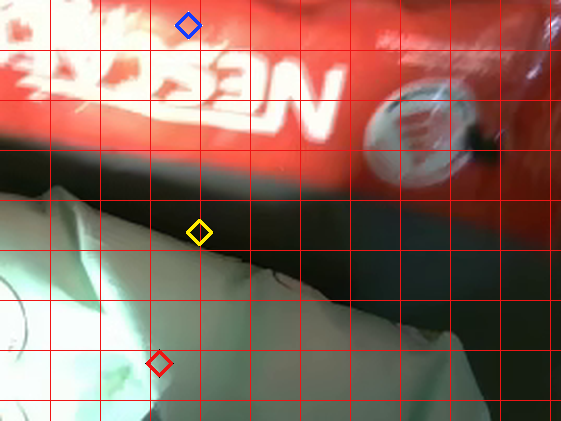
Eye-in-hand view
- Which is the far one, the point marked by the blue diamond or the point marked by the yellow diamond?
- The point marked by the yellow diamond, it's more distant.
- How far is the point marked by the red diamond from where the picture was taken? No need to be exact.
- Looks like 80 millimetres.
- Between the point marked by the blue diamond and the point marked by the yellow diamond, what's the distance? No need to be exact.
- Approximately 36 millimetres.
